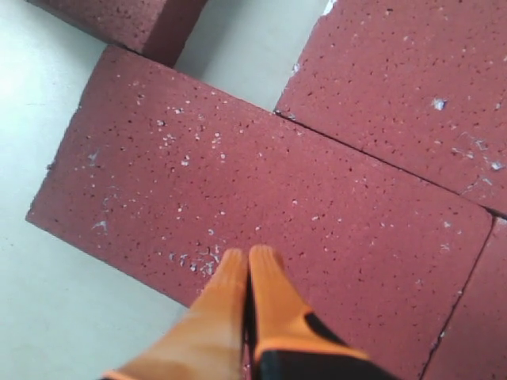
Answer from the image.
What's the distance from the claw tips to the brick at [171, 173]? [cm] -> 12.0 cm
